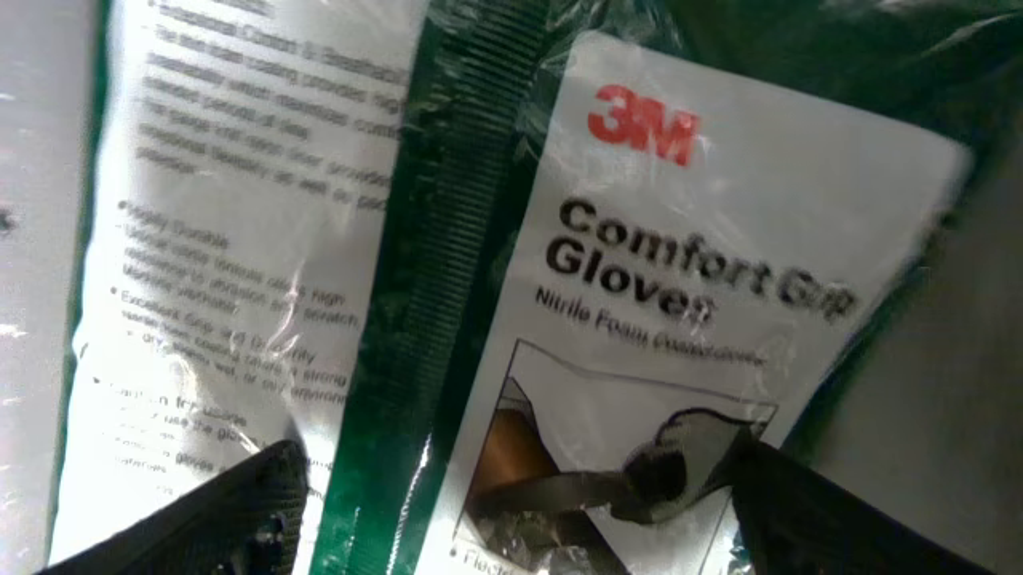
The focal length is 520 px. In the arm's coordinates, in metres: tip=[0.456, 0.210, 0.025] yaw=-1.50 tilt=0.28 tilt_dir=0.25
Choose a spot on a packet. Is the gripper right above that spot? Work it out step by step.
Packet: at (253, 104)
Spot straight below the gripper: (511, 471)
Error right in the image ≈ -0.042 m
Error up in the image ≈ 0.063 m
Image right, in the arm's axes = (cos(yaw), sin(yaw)) = (cos(-1.50), sin(-1.50)) = (0.071, -0.997)
Image up, in the arm's axes = (-sin(yaw), cos(yaw)) = (0.997, 0.071)
Move = error right × image right + error up × image up = -0.042 × (0.071, -0.997) + 0.063 × (0.997, 0.071) = (0.060, 0.046) m
Goal = tip + move = (0.456, 0.210) + (0.060, 0.046) = (0.516, 0.256) m
Length of the move = √(0.060² + 0.046²) = 0.076 m
Lined up (within 0.02 m)? 0.076 ≥ 0.02, so no
